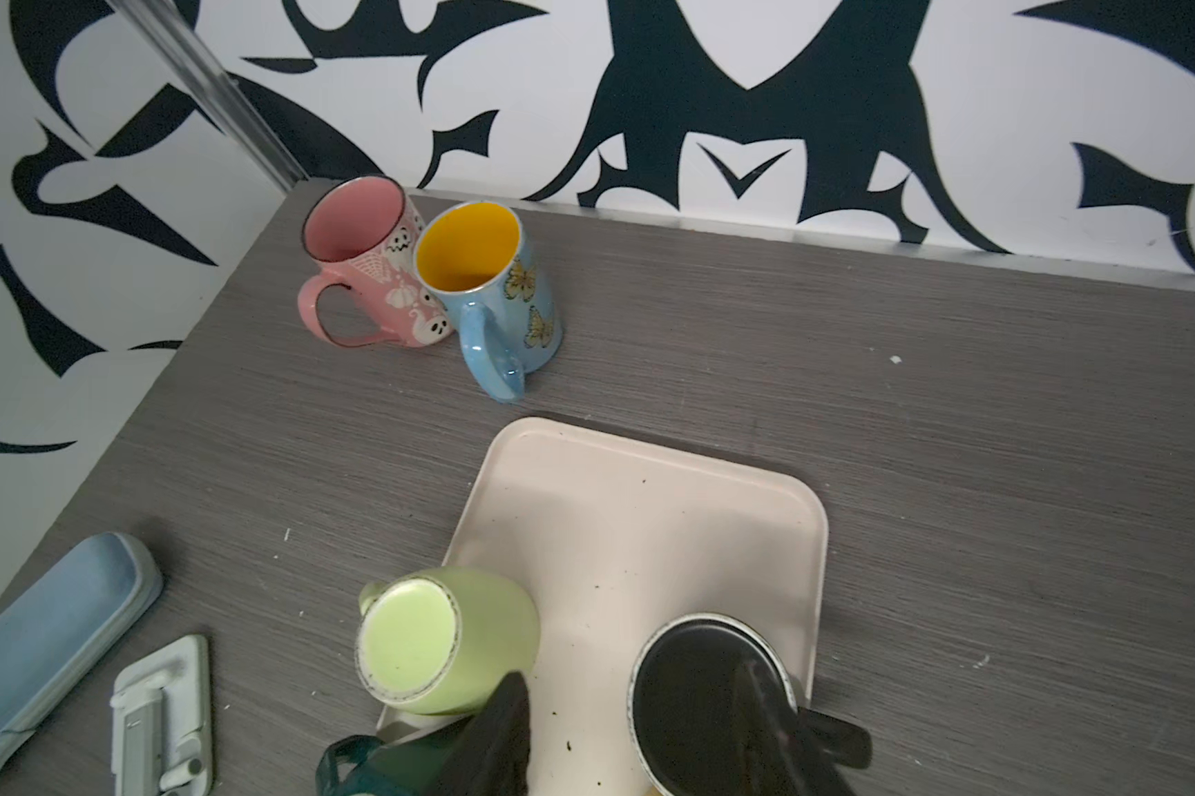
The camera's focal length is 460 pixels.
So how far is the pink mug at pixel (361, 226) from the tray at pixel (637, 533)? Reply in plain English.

Just about 34.2 centimeters.

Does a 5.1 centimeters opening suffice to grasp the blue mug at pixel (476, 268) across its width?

No

